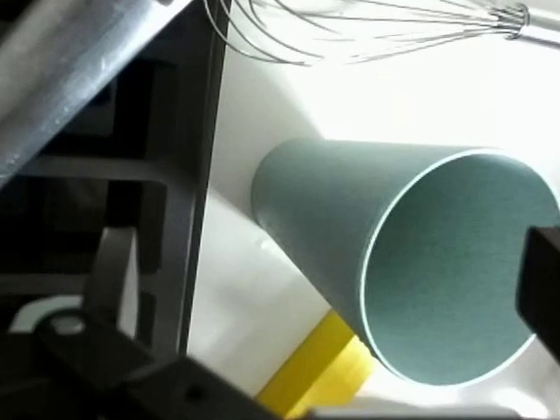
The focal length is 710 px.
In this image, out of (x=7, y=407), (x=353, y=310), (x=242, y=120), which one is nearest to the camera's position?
(x=7, y=407)

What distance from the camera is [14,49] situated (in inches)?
6.86

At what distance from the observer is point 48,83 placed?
177 mm

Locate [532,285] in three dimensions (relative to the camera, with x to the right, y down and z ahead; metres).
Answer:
(0.054, 0.016, 0.164)

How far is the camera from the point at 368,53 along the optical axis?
0.372m

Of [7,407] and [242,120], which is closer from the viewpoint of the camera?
[7,407]

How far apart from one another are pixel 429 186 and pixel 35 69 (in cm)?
20.3

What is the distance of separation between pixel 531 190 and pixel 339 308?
3.25 inches

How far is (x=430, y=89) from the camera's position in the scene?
394 millimetres

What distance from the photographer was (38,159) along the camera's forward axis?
0.279 metres

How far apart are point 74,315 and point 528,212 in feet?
0.697

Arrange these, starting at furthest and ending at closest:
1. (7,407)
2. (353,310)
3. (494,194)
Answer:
(494,194), (353,310), (7,407)

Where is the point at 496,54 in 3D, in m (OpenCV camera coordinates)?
(0.117, -0.086, 0.405)

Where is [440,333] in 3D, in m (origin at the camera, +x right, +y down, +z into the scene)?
(0.064, 0.050, 0.302)

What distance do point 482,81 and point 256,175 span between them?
141 mm

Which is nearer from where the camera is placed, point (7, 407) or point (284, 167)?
point (7, 407)

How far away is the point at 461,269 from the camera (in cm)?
31.9

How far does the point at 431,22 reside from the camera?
0.372 m

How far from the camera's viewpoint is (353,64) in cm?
37.1

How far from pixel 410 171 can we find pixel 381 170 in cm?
1.7

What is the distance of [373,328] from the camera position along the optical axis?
303 mm

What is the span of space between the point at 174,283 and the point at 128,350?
219mm
